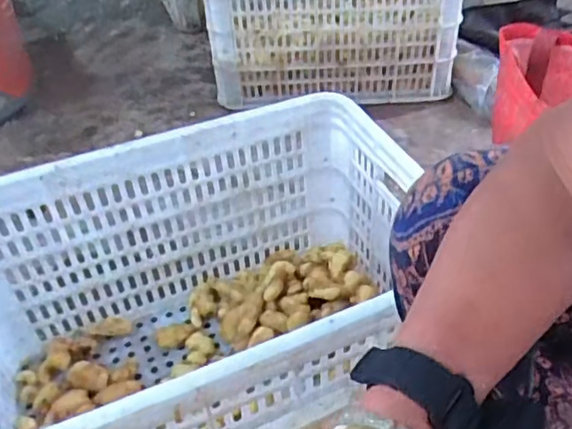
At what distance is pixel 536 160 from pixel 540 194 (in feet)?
0.067

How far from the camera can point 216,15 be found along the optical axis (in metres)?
1.134

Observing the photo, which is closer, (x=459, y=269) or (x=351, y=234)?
(x=459, y=269)

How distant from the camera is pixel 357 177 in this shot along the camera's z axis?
2.649ft

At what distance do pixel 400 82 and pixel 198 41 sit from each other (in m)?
0.466

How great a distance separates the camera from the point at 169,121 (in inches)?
49.17

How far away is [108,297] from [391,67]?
719 mm

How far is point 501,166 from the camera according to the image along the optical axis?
1.092ft

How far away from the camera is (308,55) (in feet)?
3.929

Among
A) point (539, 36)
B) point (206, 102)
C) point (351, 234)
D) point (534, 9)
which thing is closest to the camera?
point (539, 36)

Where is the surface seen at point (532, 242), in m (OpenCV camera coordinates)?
(0.128, 0.014, 0.307)

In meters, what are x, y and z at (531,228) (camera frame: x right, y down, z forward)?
(0.128, 0.007, 0.308)

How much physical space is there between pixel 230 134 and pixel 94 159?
160 mm

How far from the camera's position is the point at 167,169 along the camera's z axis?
76.2 centimetres

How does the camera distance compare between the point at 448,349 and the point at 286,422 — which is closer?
the point at 448,349

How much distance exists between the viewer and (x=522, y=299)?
0.303 m

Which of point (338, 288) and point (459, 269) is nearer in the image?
point (459, 269)

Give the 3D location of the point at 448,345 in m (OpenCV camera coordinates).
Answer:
(0.078, 0.063, 0.289)

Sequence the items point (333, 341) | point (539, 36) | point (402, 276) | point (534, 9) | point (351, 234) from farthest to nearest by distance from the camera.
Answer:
point (534, 9)
point (351, 234)
point (539, 36)
point (333, 341)
point (402, 276)

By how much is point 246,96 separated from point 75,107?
369mm

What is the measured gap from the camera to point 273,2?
1.133 meters

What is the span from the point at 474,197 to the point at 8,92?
3.858ft

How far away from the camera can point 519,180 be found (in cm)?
32.1
